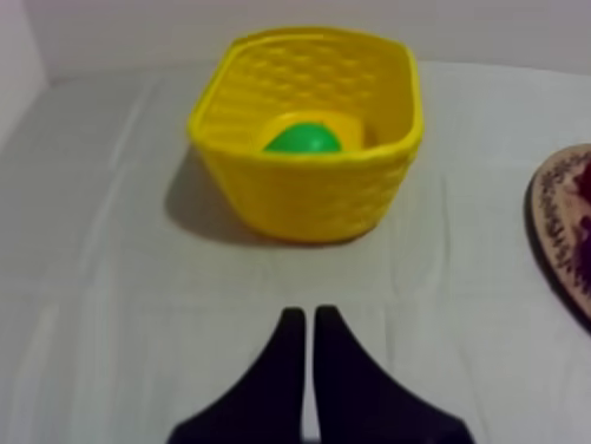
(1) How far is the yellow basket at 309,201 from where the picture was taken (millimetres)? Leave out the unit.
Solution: 356
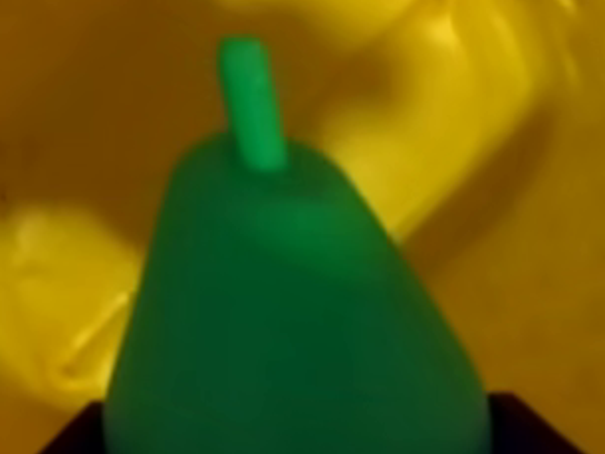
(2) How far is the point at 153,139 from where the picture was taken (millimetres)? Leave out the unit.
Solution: 223
